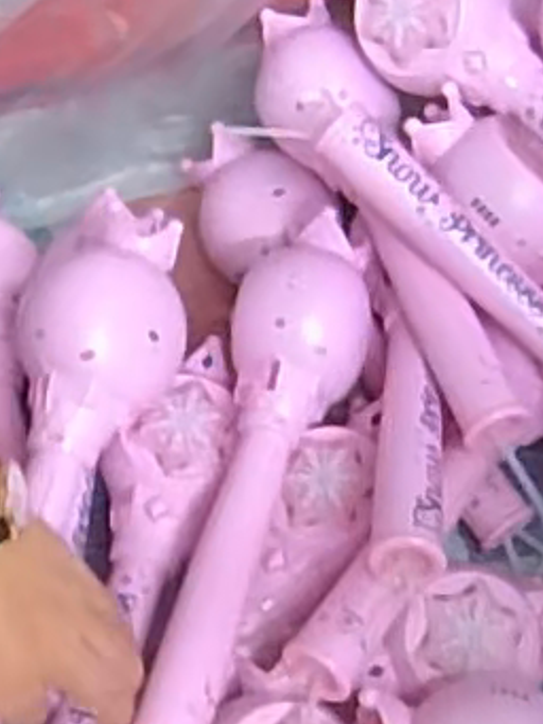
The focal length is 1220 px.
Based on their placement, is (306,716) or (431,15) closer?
(306,716)

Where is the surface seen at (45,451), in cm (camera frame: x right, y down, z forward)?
(-11.0, 4.4, 60.2)

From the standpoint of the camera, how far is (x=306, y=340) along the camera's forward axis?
65.1 cm

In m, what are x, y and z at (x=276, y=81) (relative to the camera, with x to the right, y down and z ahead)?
(0.003, -0.164, 0.722)

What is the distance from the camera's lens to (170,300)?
2.098ft

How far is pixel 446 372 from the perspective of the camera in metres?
0.65

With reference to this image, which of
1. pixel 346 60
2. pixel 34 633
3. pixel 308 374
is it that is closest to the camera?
pixel 34 633

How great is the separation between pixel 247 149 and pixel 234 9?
9.0 cm

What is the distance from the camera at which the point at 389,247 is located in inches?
26.74

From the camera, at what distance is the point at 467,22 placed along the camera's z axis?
674 mm

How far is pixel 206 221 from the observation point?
0.77 m

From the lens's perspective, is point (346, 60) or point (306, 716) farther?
point (346, 60)

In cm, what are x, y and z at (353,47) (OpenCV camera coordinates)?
(4.8, -18.5, 72.4)

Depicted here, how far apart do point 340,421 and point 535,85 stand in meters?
0.21

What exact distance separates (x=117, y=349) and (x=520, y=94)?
264 mm

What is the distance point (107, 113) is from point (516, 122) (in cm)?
26.3

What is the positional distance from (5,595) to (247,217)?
0.30 m

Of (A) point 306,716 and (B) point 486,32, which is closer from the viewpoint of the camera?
(A) point 306,716

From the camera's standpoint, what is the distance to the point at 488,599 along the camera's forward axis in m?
0.61

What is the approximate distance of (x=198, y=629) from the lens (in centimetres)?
60.0

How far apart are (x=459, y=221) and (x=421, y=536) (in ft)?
0.57

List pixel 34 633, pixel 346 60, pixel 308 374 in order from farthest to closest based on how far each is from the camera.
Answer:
1. pixel 346 60
2. pixel 308 374
3. pixel 34 633

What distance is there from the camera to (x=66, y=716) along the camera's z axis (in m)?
0.59
